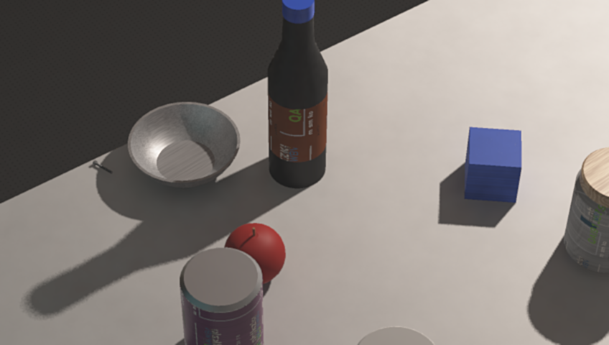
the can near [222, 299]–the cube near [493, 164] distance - 0.35 metres
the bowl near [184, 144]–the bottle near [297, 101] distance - 0.18 metres
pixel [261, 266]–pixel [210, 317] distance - 0.13 metres
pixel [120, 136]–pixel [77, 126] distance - 0.08 metres
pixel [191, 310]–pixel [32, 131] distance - 1.33 metres
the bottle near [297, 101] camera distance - 1.47 metres
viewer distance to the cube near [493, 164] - 1.51 metres
